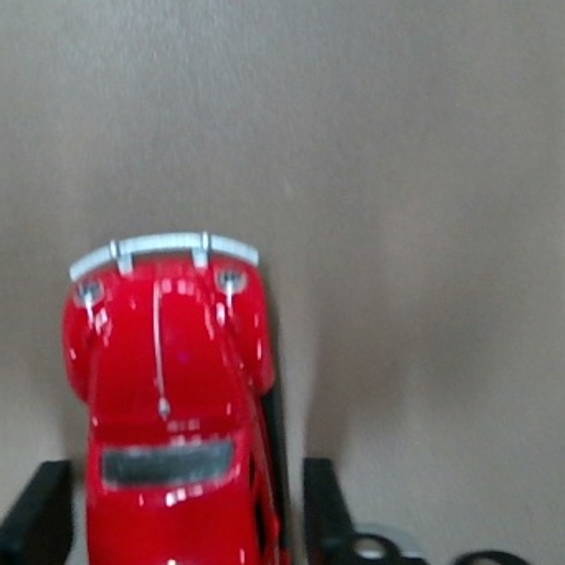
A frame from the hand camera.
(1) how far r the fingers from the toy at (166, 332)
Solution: It measures 5.6 cm.
